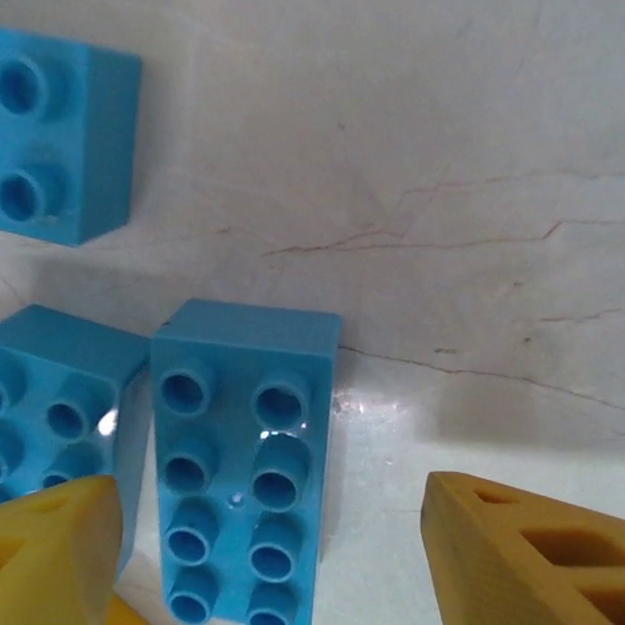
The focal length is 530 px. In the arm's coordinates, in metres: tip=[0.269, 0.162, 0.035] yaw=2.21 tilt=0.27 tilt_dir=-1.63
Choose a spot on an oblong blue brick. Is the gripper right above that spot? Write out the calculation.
Oblong blue brick: pixel (247, 465)
Where the gripper would land: (269, 503)
Gap right in the image ≈ -0.004 m
Gap up in the image ≈ 0.007 m
Image right, in the arm's axes = (cos(yaw), sin(yaw)) = (cos(2.21), sin(2.21)) = (-0.597, 0.803)
Image up, in the arm's axes = (-sin(yaw), cos(yaw)) = (-0.803, -0.597)
Move = gap right × image right + gap up × image up = -0.004 × (-0.597, 0.803) + 0.007 × (-0.803, -0.597) = (-0.003, -0.007) m
New position = tip + move = (0.269, 0.162) + (-0.003, -0.007) = (0.266, 0.155) m
Length of the move = √((-0.003)² + (-0.007)²) = 0.008 m
Lined up (within 0.02 m)? 0.008 < 0.02, so yes
